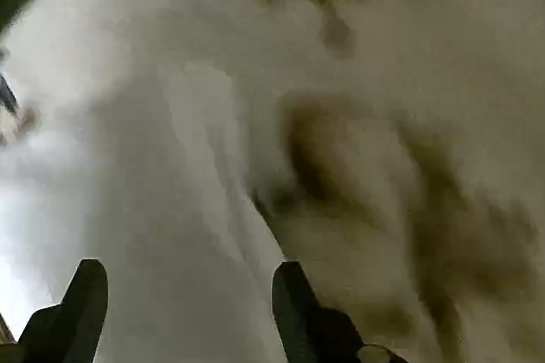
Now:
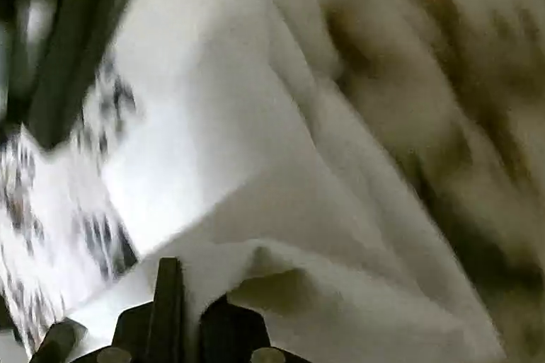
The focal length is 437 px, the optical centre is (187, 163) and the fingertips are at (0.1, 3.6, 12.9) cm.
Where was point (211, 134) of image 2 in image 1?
[106, 194]
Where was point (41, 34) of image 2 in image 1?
out of view
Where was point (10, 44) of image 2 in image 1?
out of view
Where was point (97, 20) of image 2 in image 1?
out of view
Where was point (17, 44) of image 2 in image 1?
out of view
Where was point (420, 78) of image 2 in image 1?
[380, 227]
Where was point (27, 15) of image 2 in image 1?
out of view
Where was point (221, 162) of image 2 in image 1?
[111, 234]
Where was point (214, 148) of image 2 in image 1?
[106, 215]
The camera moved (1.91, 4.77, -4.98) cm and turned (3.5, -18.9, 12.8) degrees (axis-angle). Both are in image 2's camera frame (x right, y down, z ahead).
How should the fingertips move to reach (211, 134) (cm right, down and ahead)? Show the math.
Same point in image 1: (106, 194)
Lens distortion: small
With the camera's turn undone = (106, 194) rotated by (-3.5, 18.9, -12.8) degrees = (262, 222)
Disparity in y = 222 - 134 = 88 px
Pixels from centre = 222 - 163 = 59 px
Depth = (focal length * move down - pixels from centre * move ahead) / disparity = (437 * 4.77 - 59 * (-4.98)) / 88 = (2084.49 - (-293.82)) / 88 = 2378.31 / 88 = 27.0 cm
Right of the camera = (x - centre x) * depth / focal length = (211 - 187) * 27.0 / 437 = 1.5 cm
Down from the camera = (y - centre y) * depth / focal length = (134 - 163) * 27.0 / 437 = -1.8 cm
Offset = (right, down, depth) - fingertips = (1.5, -1.8, 27.0) - (0.1, 3.6, 12.9) = (1.4, -5.4, 14.1) cm
If I closed now, would that point be between the fingertips? no
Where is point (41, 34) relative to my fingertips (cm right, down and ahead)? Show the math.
Same point in image 1: out of view, so can't triangulate
Depth by eye ≈ 31.4 cm
Right of the camera ≈ -11.3 cm
Down from the camera ≈ -10.0 cm
Offset = (right, down, depth) - fingertips = (-11.3, -10.0, 31.4) - (0.1, 3.6, 12.9) = (-11.4, -13.6, 18.5) cm
If I closed now, would that point be between the fingertips? no
